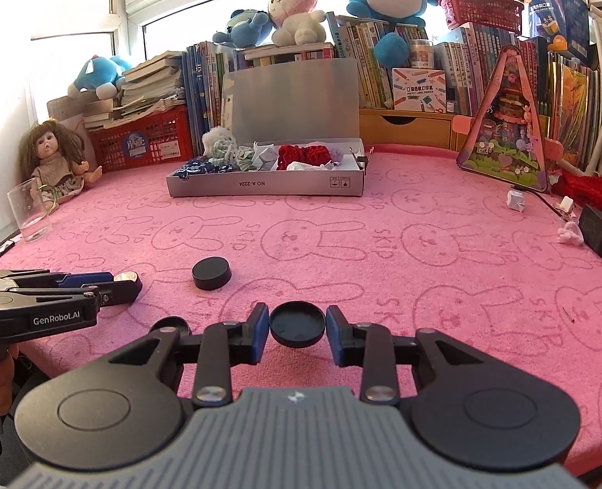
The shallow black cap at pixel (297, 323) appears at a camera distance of 15.2 cm.
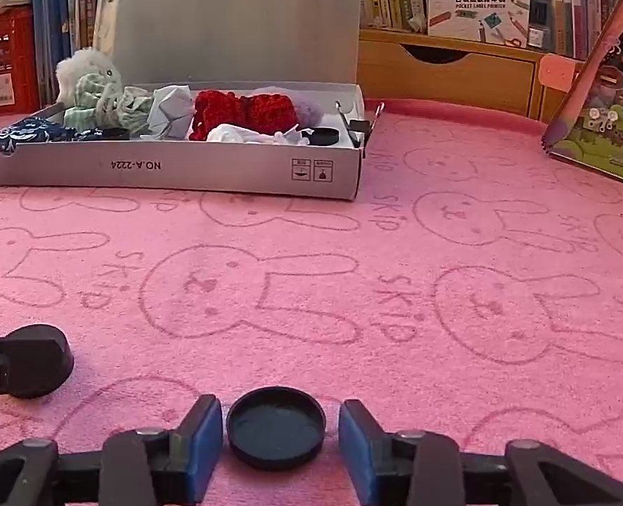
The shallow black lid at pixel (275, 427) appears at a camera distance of 14.9 cm.
